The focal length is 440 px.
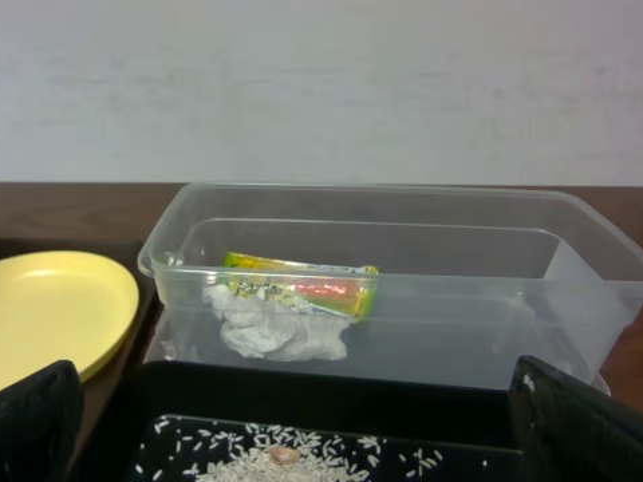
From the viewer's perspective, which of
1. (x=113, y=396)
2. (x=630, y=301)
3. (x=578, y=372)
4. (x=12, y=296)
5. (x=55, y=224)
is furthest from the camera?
(x=55, y=224)

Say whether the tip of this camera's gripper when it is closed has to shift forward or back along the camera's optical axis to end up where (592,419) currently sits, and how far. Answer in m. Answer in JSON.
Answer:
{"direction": "back", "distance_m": 0.021}

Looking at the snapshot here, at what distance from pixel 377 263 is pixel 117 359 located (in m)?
0.225

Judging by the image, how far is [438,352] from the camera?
295 millimetres

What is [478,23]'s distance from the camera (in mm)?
526

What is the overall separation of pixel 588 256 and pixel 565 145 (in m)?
0.346

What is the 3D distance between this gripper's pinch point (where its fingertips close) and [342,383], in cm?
17.4

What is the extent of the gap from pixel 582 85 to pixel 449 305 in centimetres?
45.7

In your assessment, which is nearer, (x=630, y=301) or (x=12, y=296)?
(x=630, y=301)

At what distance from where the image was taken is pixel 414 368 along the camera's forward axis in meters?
0.302

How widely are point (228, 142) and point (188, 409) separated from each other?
39.3cm

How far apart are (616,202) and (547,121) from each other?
146 millimetres

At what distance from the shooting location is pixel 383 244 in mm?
382

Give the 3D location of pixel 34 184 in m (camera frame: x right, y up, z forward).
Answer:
(-0.406, 0.081, 0.579)

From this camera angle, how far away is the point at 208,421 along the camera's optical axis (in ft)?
0.897

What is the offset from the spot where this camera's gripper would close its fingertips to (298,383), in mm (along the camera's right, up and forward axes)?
(-7, -52, 168)

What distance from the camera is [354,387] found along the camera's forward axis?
0.856 feet

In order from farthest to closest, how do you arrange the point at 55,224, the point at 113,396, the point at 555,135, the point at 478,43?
the point at 555,135 > the point at 478,43 > the point at 55,224 > the point at 113,396

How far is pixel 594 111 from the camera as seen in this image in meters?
0.592

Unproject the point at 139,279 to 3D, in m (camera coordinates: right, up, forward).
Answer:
(-0.169, -0.035, 0.390)

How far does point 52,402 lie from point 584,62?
0.659m

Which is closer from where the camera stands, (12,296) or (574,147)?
(12,296)

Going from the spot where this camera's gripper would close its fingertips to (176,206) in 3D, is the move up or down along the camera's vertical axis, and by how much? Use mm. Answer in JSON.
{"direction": "up", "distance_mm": 60}

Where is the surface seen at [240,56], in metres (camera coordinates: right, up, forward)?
(-0.100, 0.226, 0.525)

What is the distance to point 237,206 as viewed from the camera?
358mm

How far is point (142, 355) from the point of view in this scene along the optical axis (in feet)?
1.029

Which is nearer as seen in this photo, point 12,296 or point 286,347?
point 286,347
